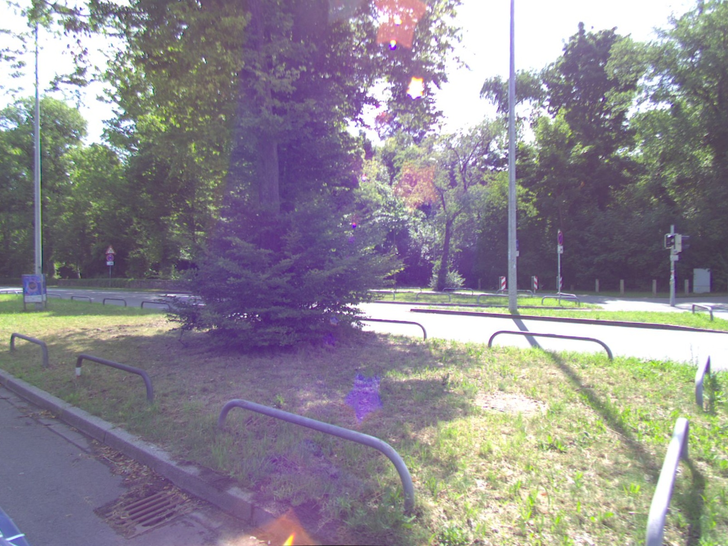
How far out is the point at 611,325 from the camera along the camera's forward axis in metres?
11.4

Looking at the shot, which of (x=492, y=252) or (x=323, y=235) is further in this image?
(x=492, y=252)

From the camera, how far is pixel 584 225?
32.2 m

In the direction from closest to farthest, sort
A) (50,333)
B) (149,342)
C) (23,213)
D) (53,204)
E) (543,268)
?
(149,342)
(50,333)
(543,268)
(53,204)
(23,213)

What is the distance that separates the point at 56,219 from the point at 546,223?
46920 millimetres

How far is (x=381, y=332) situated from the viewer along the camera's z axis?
383 inches

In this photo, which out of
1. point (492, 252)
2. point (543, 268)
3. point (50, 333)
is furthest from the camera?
point (492, 252)

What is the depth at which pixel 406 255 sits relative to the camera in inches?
318

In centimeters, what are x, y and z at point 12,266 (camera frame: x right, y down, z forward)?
(-4942, -88, 6113)

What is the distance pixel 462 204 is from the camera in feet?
91.1

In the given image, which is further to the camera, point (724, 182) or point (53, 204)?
point (53, 204)

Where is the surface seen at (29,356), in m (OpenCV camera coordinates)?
(-5.23, 1.26, 6.82)

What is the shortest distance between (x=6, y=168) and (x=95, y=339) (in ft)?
202

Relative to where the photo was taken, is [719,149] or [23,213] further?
[23,213]

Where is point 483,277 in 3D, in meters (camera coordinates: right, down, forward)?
(9.32, 0.36, 36.19)

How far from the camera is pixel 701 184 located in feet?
89.9

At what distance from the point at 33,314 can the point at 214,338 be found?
8.71 meters

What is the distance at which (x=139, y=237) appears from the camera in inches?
1599

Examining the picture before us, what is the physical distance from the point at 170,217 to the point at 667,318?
38.2m

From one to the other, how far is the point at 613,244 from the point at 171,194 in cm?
2978

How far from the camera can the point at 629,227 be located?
95.1 ft

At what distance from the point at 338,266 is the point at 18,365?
4.81 meters

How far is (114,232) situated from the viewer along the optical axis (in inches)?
1707
